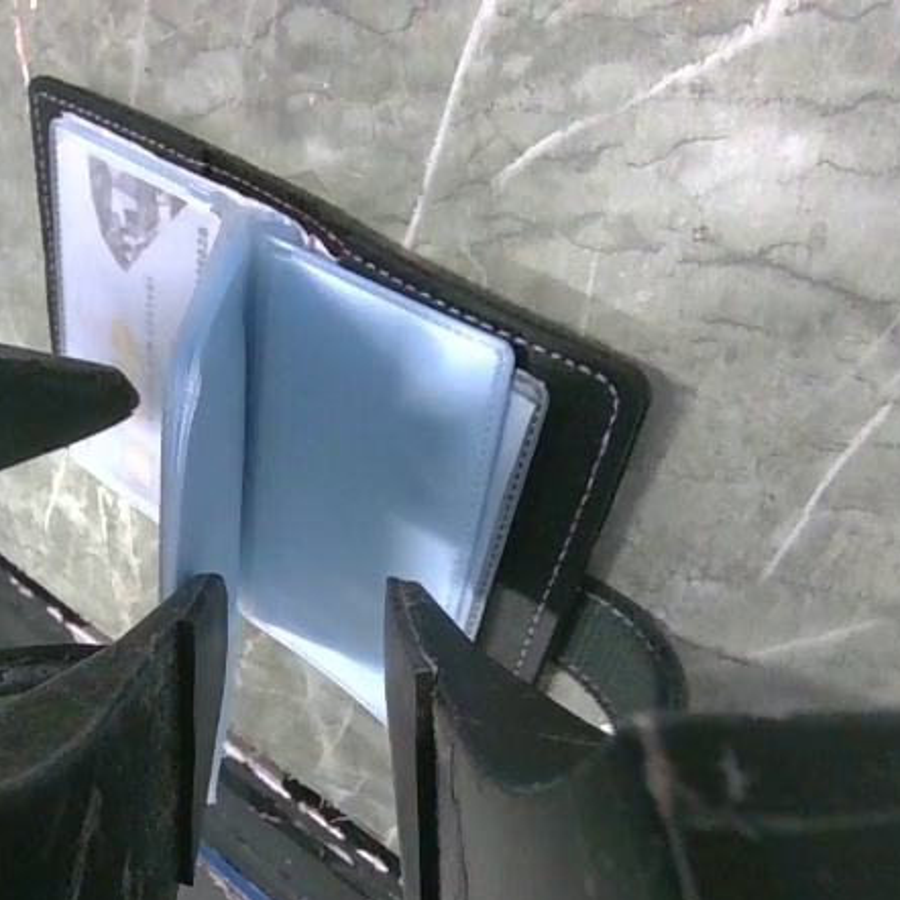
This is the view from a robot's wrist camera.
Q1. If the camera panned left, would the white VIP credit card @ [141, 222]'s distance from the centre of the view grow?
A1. no

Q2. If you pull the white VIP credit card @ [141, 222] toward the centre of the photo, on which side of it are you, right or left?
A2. right

